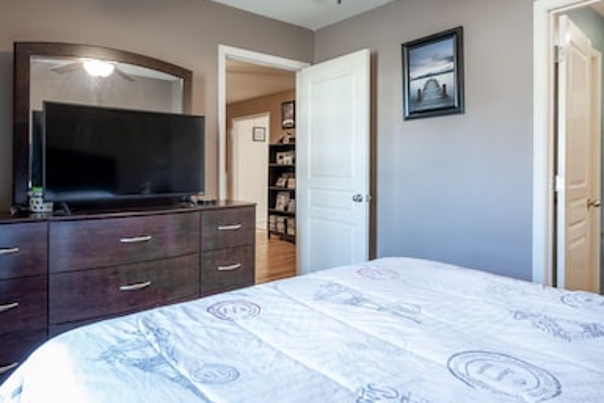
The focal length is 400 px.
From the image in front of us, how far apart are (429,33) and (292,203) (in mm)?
3950

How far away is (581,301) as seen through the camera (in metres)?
1.28

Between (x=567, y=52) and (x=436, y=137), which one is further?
(x=436, y=137)

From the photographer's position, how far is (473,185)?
265 cm

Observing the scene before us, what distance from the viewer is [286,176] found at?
22.1 ft

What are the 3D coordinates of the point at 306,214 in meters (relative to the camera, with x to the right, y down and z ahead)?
(0.04, 0.10, 3.61)

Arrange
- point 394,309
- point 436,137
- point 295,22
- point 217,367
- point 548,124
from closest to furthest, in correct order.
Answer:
1. point 217,367
2. point 394,309
3. point 548,124
4. point 436,137
5. point 295,22

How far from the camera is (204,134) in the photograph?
9.50ft

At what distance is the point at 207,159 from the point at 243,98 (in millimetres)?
4263

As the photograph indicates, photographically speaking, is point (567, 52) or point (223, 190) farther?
point (223, 190)

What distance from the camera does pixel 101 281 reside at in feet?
6.81

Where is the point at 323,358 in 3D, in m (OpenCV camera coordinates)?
(0.05, 0.33, 0.90)

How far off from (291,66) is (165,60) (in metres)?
1.19

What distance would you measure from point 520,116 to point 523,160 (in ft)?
0.88

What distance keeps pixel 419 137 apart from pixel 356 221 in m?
0.80

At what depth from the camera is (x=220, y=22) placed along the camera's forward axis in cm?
303

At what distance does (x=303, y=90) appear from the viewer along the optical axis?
3.54 m

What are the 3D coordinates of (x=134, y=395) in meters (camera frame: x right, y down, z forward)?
(-0.30, 0.34, 0.74)

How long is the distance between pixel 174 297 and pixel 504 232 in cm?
202

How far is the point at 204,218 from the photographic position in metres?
2.44

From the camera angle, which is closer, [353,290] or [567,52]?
[353,290]

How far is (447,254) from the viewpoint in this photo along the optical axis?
282 centimetres

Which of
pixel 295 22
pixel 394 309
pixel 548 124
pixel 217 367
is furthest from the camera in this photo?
pixel 295 22
